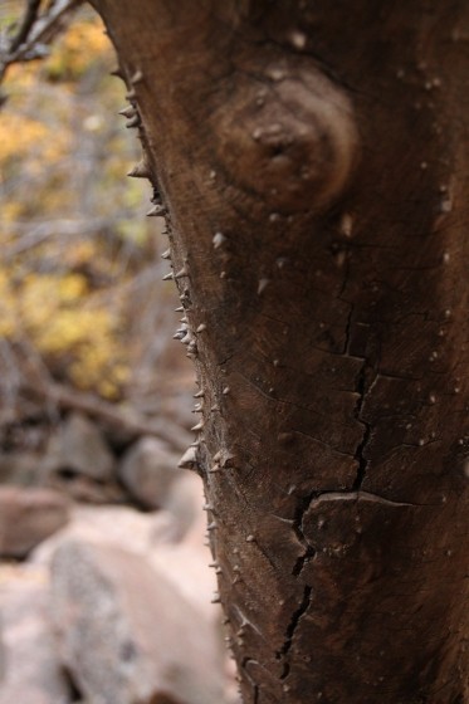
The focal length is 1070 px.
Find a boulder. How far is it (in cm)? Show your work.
Position in the image: (131, 631)
Opposite edges: (53, 561), (221, 703)
Span in pixels = sqrt((221 - 53)^2 + (703 - 561)^2) = 220 px
True span: about 63.5 cm
Depth = focal length * true span / span in pixels = 1070 * 63.5 / 220 = 308.8 cm
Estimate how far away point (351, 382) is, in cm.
152.4
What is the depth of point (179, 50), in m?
1.439
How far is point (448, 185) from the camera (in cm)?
146.0
